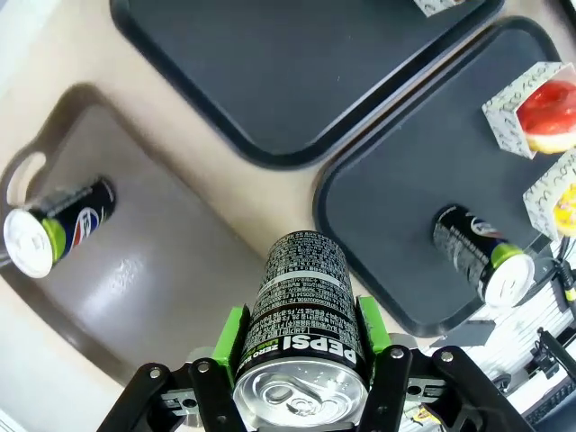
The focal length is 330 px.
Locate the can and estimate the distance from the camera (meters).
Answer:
[301, 315], 0.119 meters

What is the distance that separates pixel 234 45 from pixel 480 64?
0.233 metres

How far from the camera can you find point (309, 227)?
31.4cm

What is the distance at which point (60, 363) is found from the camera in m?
0.390

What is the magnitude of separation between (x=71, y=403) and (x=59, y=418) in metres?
0.116

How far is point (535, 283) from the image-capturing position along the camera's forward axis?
54.0 cm

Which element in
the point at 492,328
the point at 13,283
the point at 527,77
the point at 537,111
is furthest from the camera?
the point at 492,328

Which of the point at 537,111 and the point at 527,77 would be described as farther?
the point at 527,77

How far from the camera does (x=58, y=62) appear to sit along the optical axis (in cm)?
23.9

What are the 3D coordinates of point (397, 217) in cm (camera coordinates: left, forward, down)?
(-10.9, 31.2, -0.3)

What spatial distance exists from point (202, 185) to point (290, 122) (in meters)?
0.099

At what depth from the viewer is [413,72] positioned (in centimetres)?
25.9

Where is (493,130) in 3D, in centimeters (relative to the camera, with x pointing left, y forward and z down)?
(-20.9, 27.7, -9.2)

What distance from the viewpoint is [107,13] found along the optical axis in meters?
0.226

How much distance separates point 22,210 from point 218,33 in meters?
0.208

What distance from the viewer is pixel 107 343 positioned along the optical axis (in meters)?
0.366

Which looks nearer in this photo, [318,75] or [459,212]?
[318,75]

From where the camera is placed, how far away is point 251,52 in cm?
25.0
